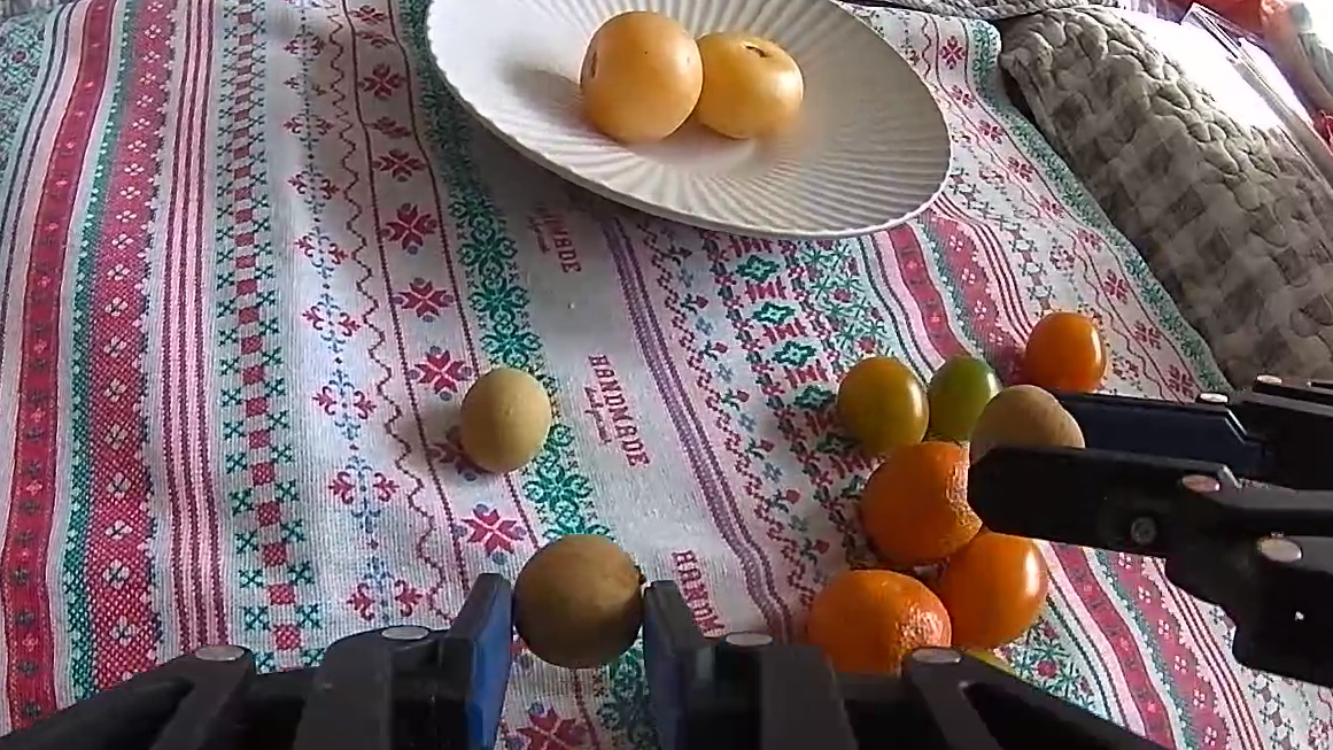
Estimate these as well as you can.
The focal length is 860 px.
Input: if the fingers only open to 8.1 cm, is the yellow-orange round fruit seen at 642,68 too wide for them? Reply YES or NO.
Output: NO
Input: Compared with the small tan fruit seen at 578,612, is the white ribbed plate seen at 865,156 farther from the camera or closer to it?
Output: farther
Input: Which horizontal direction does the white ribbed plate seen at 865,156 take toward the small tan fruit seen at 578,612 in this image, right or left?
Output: left
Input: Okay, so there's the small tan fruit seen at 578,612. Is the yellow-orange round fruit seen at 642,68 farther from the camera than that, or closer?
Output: farther
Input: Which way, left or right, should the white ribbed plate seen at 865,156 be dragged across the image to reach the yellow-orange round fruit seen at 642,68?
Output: left
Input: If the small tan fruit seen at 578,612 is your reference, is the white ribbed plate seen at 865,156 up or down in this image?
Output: up
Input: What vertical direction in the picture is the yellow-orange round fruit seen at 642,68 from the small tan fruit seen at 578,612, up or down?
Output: up
